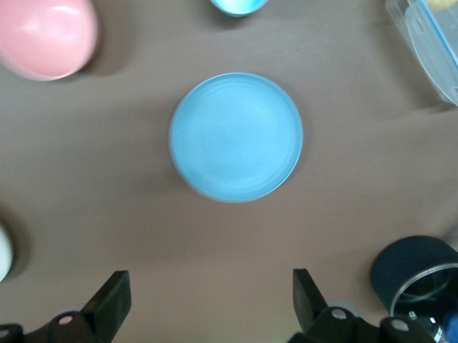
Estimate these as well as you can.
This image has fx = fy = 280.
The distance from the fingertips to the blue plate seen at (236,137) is 30.4 cm.
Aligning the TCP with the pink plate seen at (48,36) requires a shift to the left.
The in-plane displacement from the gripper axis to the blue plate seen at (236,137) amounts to 2.3 cm right and 8.3 cm up.
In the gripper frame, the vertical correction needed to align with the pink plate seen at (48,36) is 22.6 cm up.
